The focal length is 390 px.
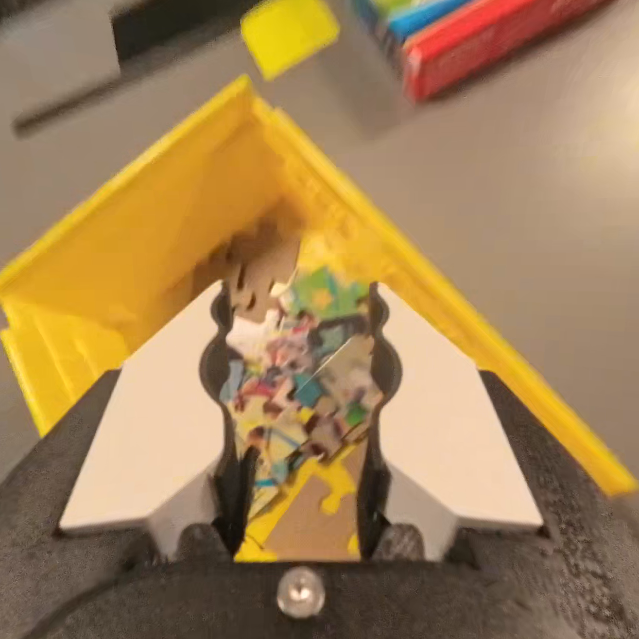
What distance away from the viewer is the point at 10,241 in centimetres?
38.2

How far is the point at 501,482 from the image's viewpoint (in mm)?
69

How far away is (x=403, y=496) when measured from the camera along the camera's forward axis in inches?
2.72

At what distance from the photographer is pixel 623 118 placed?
0.947 feet

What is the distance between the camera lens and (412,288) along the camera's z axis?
20.8cm

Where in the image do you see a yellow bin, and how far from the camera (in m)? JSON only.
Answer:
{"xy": [141, 223], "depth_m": 0.269}

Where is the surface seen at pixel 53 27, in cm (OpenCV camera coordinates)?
(-31.7, -34.4, 45.6)

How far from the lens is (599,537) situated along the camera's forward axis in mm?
61

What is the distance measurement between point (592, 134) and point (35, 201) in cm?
49.4

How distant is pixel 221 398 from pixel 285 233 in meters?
0.139

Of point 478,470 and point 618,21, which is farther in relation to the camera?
point 618,21

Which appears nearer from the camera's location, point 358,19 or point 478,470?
point 478,470

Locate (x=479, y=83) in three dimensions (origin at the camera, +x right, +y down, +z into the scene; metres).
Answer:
(0.126, -0.186, 0.320)

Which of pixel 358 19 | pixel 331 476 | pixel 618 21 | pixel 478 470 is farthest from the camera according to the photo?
pixel 358 19

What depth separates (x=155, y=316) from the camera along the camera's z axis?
1.060 feet

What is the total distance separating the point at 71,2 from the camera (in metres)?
0.461

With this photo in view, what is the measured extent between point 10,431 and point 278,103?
0.373 m

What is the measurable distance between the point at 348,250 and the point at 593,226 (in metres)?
0.166
